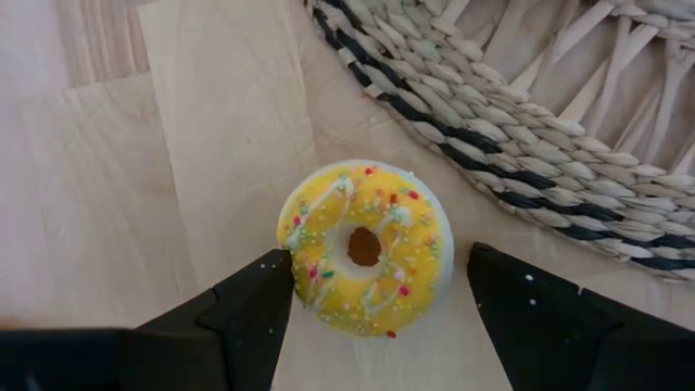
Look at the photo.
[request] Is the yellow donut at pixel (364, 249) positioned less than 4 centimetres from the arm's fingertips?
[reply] Yep
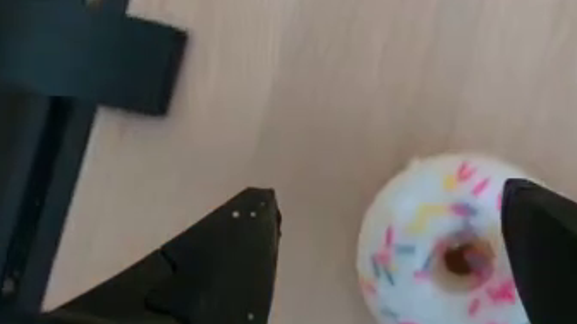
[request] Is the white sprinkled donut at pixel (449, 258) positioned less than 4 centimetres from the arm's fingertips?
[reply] Yep
